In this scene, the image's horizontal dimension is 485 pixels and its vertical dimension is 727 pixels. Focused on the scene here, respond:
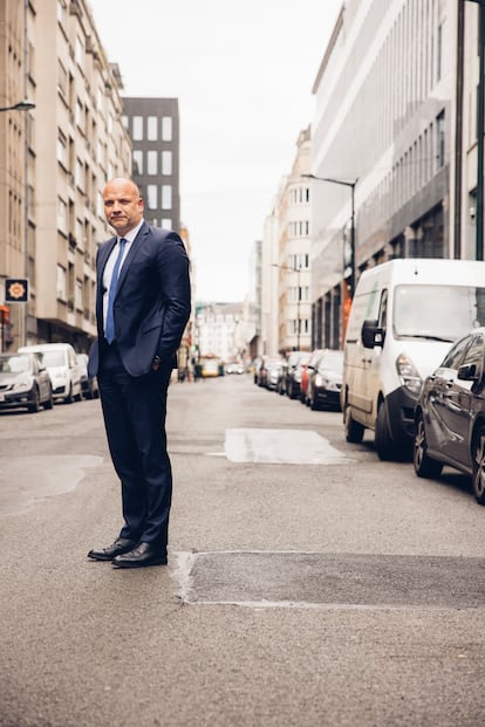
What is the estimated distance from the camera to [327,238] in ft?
254

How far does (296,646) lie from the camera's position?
14.2 ft

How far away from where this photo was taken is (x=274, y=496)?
30.3 ft

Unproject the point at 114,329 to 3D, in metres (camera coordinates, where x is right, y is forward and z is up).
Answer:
(-0.67, 6.02, 0.18)

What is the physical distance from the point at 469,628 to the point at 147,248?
2550 millimetres

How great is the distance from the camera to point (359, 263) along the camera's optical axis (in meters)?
62.0

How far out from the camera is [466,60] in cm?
3856

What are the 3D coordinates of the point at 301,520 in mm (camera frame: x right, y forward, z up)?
(403, 7879, -1069)

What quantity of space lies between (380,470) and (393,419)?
81 cm

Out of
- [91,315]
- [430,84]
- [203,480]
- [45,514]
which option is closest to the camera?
[45,514]

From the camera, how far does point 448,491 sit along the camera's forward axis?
10133 mm

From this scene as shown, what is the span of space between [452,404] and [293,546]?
386 cm

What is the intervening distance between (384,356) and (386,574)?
7242 millimetres

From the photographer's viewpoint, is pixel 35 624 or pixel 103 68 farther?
pixel 103 68

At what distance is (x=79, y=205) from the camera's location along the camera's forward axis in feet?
208

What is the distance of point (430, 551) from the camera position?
6.66 metres

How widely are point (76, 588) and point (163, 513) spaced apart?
83 centimetres

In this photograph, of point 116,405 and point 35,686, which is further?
point 116,405

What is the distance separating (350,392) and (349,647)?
11167mm

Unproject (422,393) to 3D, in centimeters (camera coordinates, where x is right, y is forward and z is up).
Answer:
(178, 1142, -30)

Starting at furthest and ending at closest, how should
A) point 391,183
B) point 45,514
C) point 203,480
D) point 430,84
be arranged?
point 391,183 → point 430,84 → point 203,480 → point 45,514

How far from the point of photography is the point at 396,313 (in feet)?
43.7

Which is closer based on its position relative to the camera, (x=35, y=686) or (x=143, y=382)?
(x=35, y=686)
